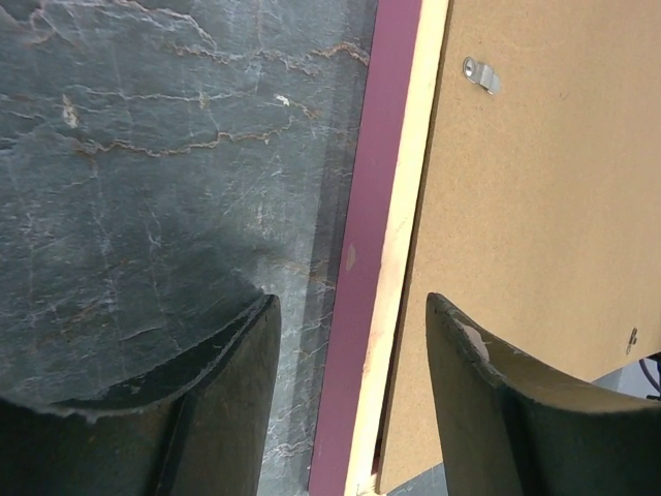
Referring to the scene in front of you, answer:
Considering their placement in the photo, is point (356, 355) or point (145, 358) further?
point (356, 355)

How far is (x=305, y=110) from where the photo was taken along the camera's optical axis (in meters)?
0.146

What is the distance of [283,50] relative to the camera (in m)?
0.136

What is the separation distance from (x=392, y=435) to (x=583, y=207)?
182mm

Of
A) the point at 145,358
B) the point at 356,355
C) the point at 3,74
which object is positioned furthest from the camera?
the point at 356,355

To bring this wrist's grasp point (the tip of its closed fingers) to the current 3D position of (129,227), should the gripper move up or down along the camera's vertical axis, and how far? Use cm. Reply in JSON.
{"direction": "up", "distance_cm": 2.4}

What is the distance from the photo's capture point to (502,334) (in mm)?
231

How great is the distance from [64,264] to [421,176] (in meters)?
0.119

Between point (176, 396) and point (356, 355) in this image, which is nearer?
point (176, 396)

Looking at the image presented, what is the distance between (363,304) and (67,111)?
0.108 m

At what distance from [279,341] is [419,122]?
9.0cm

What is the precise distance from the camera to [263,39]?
131mm

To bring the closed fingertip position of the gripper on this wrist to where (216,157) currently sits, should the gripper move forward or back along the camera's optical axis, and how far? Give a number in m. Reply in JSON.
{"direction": "back", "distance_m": 0.021}

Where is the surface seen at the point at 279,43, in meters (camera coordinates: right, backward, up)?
(-0.015, -0.134, 0.061)

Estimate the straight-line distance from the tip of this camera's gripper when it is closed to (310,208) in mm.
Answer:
36

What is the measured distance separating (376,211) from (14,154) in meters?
0.104

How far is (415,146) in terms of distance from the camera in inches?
6.25

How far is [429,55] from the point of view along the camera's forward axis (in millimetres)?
154

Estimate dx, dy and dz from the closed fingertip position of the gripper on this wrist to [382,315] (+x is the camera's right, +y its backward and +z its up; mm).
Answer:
(12, -17, -6)

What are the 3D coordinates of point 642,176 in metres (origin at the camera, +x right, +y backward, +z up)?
(0.233, -0.317, 0.054)

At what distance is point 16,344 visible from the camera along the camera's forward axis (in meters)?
0.105

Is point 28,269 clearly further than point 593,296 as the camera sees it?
No

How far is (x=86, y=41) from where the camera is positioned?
0.101m

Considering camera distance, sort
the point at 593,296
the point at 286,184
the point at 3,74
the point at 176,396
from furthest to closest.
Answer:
1. the point at 593,296
2. the point at 286,184
3. the point at 3,74
4. the point at 176,396

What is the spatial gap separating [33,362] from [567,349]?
0.297 meters

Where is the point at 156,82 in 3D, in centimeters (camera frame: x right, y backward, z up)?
(-4.3, -11.3, 4.1)

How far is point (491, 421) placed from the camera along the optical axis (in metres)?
0.074
